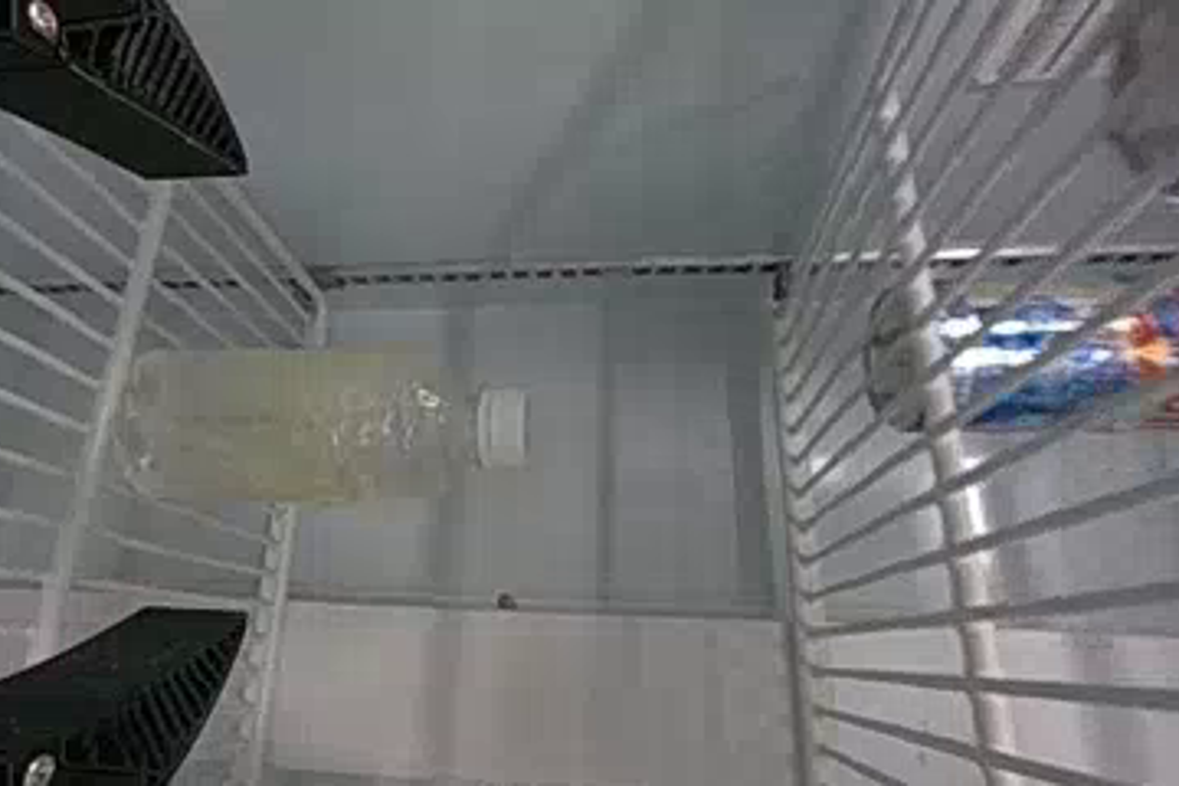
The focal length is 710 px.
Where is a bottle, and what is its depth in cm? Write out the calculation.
Pixel: (250, 424)
Edges: (119, 427), (525, 427)
Apparent span = 525 - 119 = 406 px
Real span ≈ 15.1 cm
Depth = focal length · real span / apparent span = 710 · 15.1 / 406 = 26.4 cm
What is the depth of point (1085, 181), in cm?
32.8
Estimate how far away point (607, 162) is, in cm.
32.5
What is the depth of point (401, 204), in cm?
36.3
